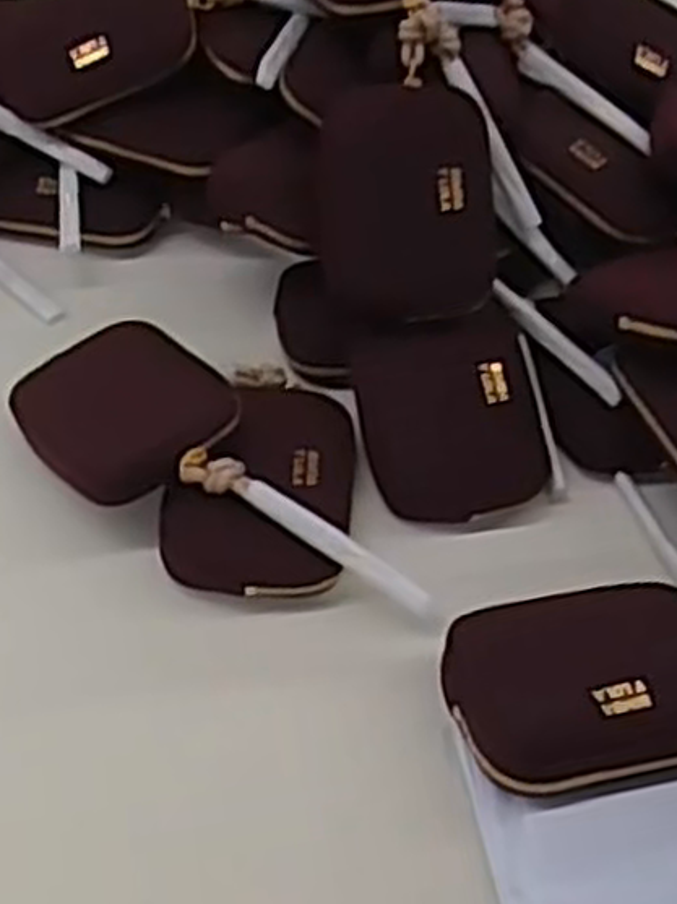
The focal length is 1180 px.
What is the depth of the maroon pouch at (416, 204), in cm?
57.3
